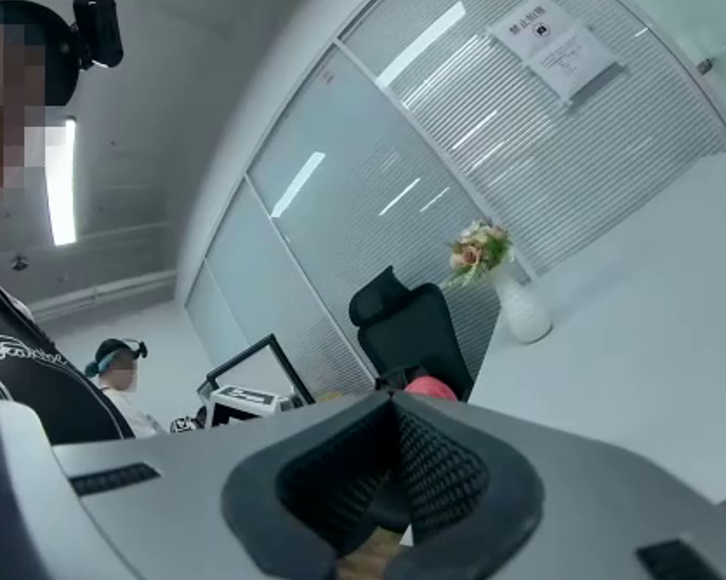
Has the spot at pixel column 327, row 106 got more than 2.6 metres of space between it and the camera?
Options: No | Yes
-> No
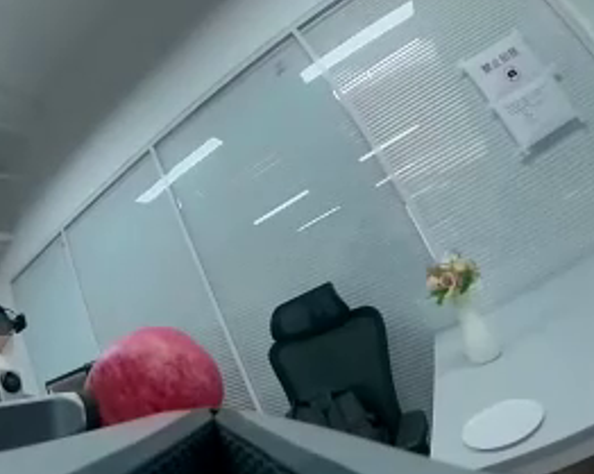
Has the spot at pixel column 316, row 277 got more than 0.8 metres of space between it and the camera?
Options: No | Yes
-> Yes
